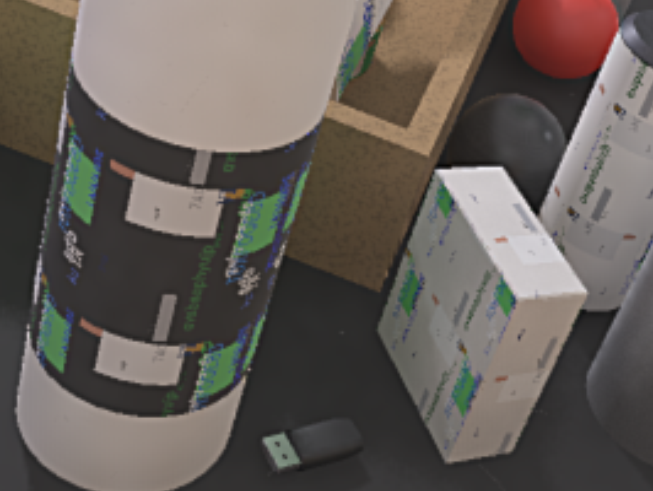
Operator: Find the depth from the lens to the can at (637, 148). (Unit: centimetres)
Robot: about 53.4 cm
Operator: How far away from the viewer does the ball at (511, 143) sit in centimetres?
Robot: about 59.8 cm
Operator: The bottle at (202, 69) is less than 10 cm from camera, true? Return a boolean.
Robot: false
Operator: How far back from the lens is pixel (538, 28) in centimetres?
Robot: about 71.6 cm
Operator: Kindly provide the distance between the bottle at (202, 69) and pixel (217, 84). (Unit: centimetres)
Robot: about 0.6 cm
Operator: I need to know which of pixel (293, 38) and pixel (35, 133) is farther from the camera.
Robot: pixel (35, 133)
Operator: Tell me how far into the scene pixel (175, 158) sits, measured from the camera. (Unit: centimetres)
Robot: about 37.3 cm
